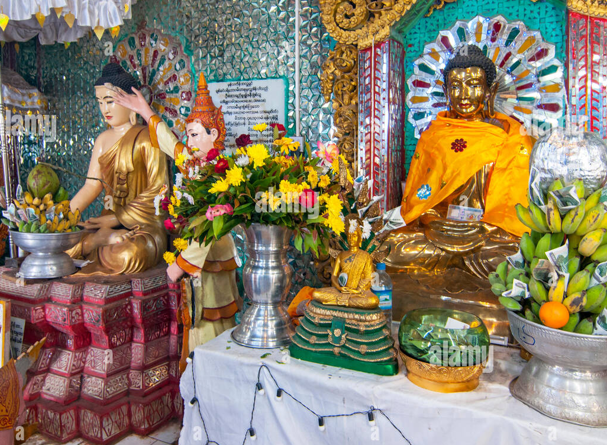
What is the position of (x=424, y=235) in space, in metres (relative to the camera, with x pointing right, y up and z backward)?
(0.72, -0.08, -2.98)

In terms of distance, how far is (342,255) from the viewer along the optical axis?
2116 mm

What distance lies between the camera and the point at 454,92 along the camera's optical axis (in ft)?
10.4

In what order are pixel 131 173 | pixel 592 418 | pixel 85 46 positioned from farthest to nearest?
pixel 85 46
pixel 131 173
pixel 592 418

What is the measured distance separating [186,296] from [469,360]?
6.09 ft

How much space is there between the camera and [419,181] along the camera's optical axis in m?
3.28

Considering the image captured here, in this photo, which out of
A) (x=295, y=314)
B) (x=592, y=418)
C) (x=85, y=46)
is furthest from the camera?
(x=85, y=46)

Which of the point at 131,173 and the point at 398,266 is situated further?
the point at 131,173

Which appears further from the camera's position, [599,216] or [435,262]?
[435,262]

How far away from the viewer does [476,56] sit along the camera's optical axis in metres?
3.12

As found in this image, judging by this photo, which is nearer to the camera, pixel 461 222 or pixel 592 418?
pixel 592 418

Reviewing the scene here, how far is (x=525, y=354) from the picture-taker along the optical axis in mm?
2002

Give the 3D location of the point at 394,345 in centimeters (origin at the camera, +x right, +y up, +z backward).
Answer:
(35, -48, -194)

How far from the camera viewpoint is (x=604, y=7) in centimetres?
277

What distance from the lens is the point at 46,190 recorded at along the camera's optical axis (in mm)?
3214

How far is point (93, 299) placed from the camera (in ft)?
9.90

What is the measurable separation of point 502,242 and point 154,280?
2.17 metres

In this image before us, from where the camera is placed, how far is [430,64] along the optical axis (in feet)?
11.8

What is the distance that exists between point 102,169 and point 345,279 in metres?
2.55

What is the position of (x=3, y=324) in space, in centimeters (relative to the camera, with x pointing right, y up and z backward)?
(-180, -61, -291)

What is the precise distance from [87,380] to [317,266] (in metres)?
1.72

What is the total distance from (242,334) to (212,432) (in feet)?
1.42

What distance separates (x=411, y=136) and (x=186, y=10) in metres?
2.28
